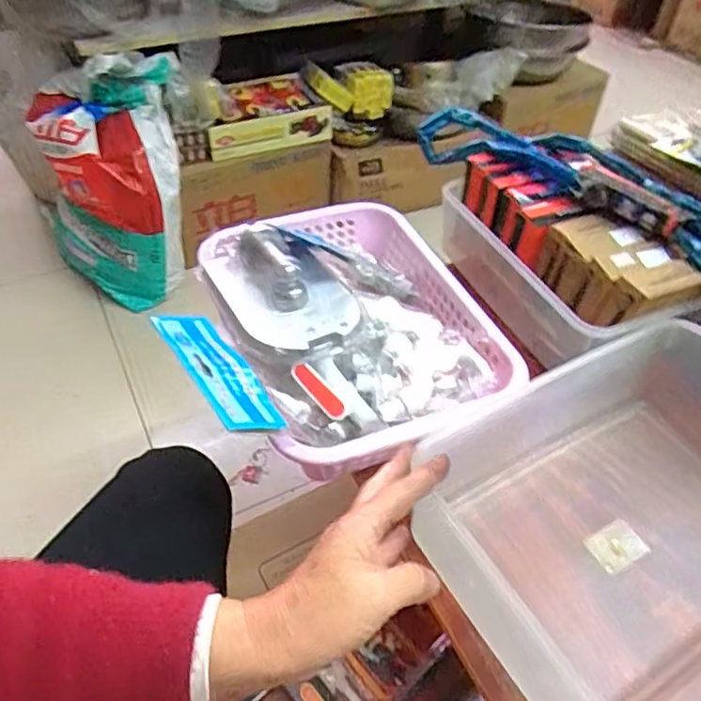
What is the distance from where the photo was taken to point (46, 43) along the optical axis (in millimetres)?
1229

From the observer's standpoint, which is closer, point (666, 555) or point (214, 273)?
point (666, 555)

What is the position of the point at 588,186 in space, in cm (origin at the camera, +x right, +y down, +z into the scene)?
(23.9, -16.5, 59.9)

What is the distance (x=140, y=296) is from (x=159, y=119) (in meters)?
0.372

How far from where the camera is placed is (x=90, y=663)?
299mm

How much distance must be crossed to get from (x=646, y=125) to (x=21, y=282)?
129.8cm

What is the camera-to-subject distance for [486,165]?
2.210 feet

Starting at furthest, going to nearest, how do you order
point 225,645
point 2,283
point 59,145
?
1. point 2,283
2. point 59,145
3. point 225,645

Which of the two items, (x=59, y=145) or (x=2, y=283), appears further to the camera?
(x=2, y=283)

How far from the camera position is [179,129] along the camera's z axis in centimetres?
124.4

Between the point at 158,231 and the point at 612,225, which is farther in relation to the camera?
the point at 158,231

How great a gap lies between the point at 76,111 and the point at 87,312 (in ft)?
1.443

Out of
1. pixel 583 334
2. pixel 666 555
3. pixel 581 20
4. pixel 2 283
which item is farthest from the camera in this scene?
pixel 581 20

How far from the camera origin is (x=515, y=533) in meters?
0.472

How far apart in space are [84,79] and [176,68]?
20.9cm

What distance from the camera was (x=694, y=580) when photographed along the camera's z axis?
0.457 m

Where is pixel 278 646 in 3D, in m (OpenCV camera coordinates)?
(-0.036, 0.149, 0.299)

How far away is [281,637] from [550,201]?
1.662ft

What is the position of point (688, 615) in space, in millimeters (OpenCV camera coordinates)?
(248, 194, 437)

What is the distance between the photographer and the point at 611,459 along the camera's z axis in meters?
0.530

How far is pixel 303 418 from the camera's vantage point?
467 mm

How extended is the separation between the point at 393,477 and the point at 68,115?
3.576ft

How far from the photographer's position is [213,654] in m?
0.298
